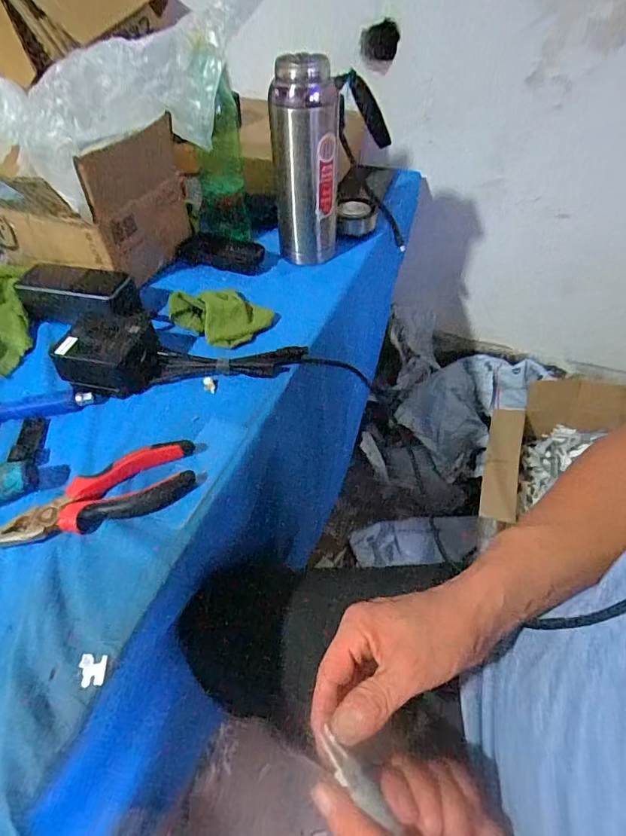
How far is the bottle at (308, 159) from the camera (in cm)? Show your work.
Opposite edges: (302, 52), (302, 265)
Actual span ≈ 25.9 cm
Span in the image = 265 - 52 = 213 px
Focal length ≈ 470 px
Depth = focal length * actual span / span in the image = 470 * 25.9 / 213 = 57.2 cm
